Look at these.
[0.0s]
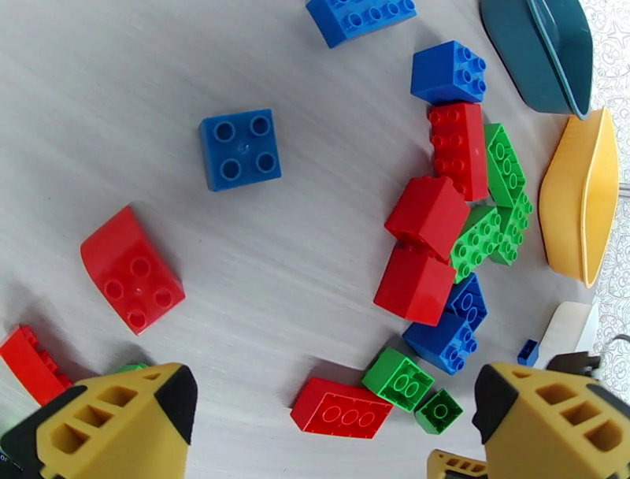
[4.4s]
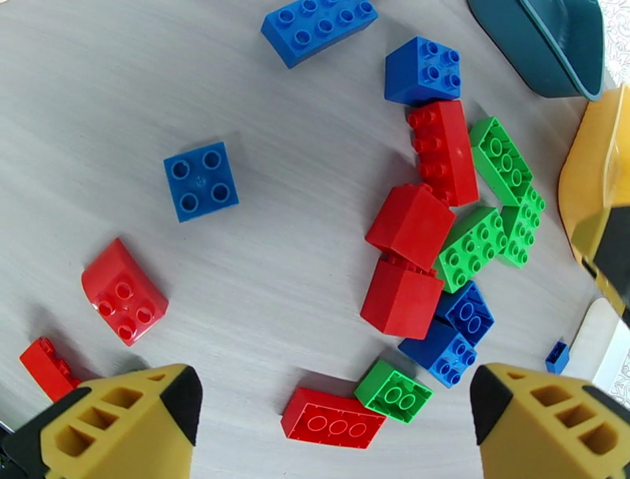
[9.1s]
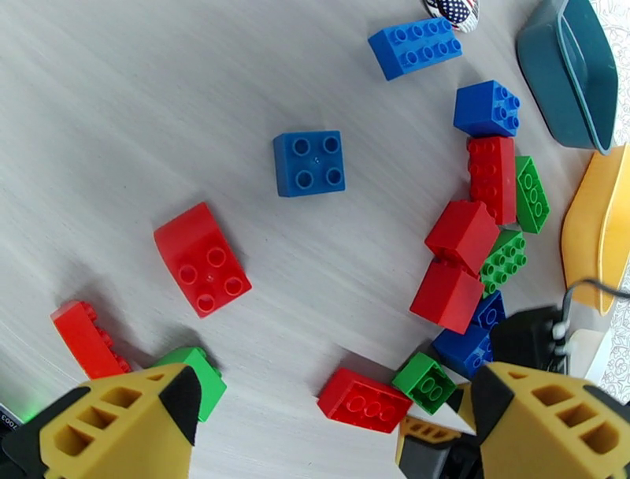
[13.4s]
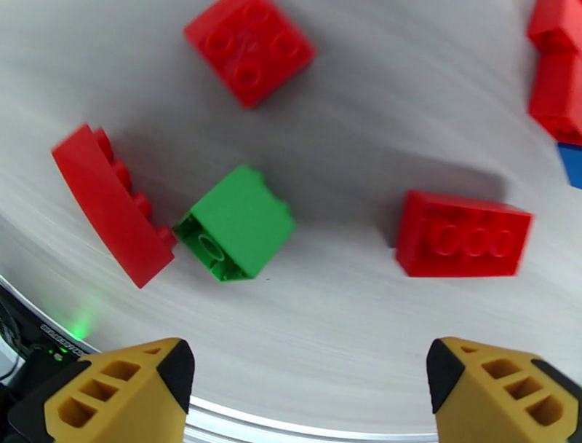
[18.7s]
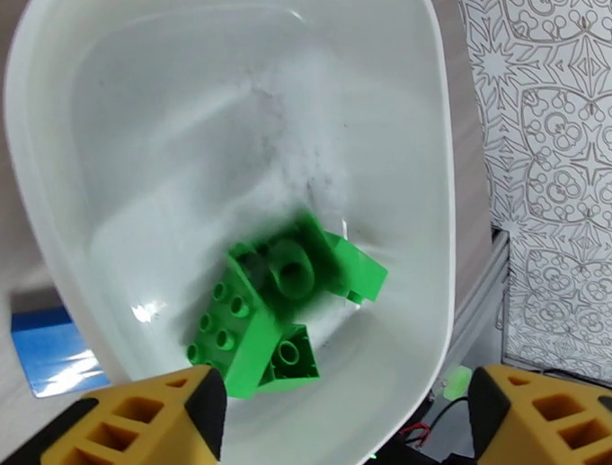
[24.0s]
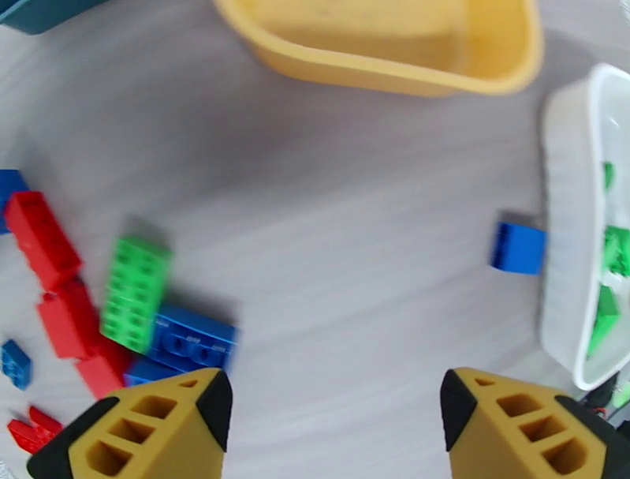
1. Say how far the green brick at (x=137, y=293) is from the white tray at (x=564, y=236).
approx. 26.7 cm
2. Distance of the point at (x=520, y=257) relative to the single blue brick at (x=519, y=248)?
approx. 0.7 cm
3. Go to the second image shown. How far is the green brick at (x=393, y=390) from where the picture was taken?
approx. 20.4 cm
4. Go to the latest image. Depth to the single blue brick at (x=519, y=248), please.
approx. 18.9 cm
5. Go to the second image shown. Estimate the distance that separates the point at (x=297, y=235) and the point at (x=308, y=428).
approx. 12.1 cm
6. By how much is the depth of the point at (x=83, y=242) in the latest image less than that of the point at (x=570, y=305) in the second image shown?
15.5 cm
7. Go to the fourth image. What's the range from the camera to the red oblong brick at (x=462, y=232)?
approx. 11.2 cm
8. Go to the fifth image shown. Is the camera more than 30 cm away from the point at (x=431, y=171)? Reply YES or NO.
NO
